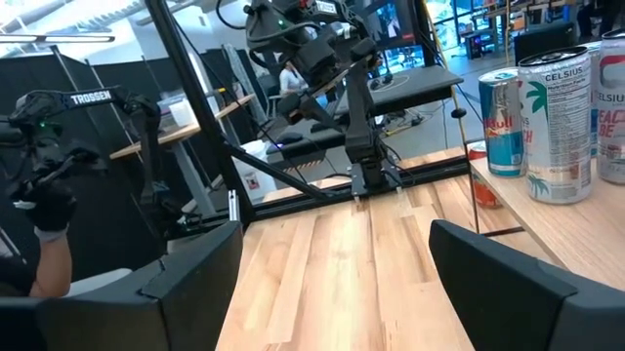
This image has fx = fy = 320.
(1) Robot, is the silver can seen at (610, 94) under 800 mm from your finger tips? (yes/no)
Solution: yes
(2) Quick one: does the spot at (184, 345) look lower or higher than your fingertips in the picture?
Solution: lower
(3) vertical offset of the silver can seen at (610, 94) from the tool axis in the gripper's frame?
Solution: up by 25 mm
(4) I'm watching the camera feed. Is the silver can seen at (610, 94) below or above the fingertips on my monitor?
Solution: above
